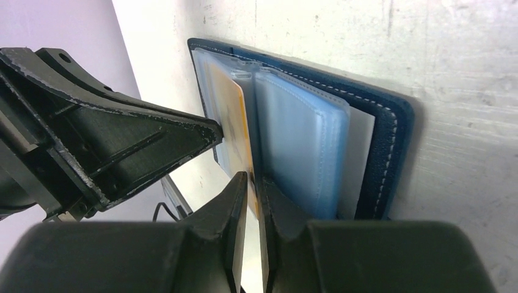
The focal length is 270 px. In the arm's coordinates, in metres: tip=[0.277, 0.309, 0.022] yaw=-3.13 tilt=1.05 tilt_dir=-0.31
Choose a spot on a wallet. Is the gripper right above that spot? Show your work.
Wallet: pixel (355, 122)
Where the gripper would land: (272, 170)
Error right in the picture ≈ 0.051 m
Error up in the picture ≈ 0.057 m
Picture right, in the arm's axes = (cos(yaw), sin(yaw)) = (cos(-3.13), sin(-3.13)) = (-1.000, -0.012)
Picture up, in the arm's axes = (-sin(yaw), cos(yaw)) = (0.012, -1.000)
Move = error right × picture right + error up × picture up = 0.051 × (-1.000, -0.012) + 0.057 × (0.012, -1.000) = (-0.050, -0.058) m
Goal = tip + move = (0.277, 0.309) + (-0.050, -0.058) = (0.227, 0.251) m
Length of the move = √((-0.050)² + (-0.058)²) = 0.077 m
Lined up (within 0.02 m)? 0.077 ≥ 0.02, so no
